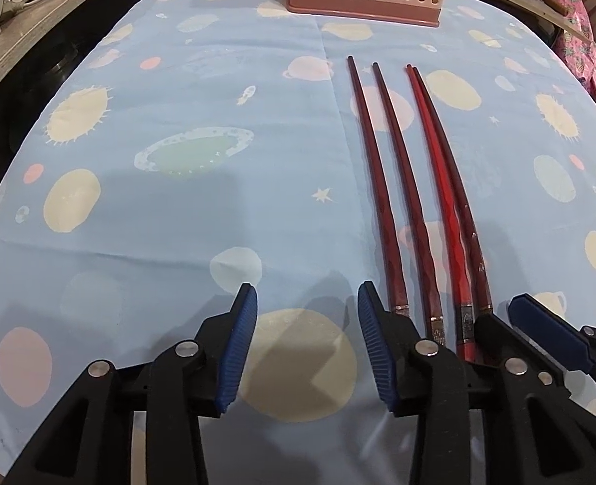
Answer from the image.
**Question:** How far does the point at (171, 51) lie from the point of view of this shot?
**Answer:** 0.223 meters

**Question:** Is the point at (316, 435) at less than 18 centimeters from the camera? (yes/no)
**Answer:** yes

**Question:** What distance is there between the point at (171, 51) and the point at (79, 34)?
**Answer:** 0.353 meters

